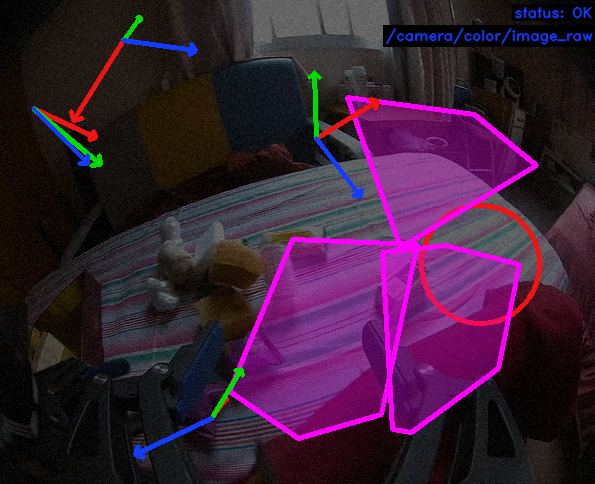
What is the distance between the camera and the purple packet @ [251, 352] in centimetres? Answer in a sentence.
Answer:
That's 21.7 cm.
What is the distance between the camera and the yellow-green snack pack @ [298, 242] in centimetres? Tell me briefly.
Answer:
Roughly 33.6 cm.
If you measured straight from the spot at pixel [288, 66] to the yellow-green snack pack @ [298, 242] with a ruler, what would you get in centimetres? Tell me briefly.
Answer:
roughly 95.1 cm
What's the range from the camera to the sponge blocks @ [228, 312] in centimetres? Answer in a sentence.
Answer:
The sponge blocks @ [228, 312] sit about 25.1 cm away.
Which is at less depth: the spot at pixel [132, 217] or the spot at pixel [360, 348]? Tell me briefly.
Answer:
Closer: the spot at pixel [360, 348]
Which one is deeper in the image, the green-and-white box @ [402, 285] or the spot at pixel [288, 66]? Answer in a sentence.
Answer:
The spot at pixel [288, 66] is further.
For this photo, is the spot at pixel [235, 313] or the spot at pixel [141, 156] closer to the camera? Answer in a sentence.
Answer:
I'd say the spot at pixel [235, 313].
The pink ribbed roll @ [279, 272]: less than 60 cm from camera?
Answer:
Yes.
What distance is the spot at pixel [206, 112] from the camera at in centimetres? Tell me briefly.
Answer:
78.8 cm or so.
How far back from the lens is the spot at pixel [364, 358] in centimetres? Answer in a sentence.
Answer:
It's roughly 22.0 cm from the lens.
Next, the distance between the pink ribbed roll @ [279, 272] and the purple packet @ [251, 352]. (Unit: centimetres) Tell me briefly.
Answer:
9.6 cm
